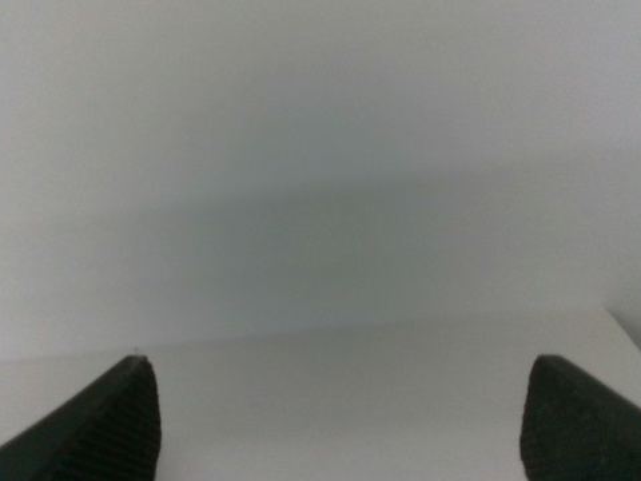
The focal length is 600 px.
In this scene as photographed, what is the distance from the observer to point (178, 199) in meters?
0.643

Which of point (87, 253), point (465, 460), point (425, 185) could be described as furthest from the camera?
point (87, 253)

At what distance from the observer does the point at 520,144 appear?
60.2 centimetres

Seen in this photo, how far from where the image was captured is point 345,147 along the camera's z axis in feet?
2.012

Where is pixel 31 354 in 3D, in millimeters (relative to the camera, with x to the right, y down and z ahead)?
(-350, 138, 723)

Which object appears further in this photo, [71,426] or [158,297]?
[158,297]

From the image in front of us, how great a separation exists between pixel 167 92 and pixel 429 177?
0.913ft

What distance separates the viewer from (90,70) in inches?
23.72

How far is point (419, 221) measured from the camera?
0.635 meters

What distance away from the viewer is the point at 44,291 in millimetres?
692

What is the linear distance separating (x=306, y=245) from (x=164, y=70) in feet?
0.754

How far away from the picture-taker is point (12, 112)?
622 millimetres

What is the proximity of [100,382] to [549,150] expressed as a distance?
576mm

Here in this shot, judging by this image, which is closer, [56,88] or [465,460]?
[465,460]

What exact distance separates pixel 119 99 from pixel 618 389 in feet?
1.766

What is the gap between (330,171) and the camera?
0.622 meters

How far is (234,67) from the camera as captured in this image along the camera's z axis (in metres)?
0.593

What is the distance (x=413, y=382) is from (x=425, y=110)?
0.264 m

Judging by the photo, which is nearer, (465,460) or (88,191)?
(465,460)

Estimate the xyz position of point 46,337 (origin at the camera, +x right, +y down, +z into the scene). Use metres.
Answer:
(-0.328, 0.116, 0.714)

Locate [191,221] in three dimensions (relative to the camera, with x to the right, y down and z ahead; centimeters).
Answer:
(-14.0, -2.1, 65.0)

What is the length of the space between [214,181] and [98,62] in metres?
0.163

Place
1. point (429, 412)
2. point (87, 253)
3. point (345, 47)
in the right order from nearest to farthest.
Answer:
1. point (429, 412)
2. point (345, 47)
3. point (87, 253)
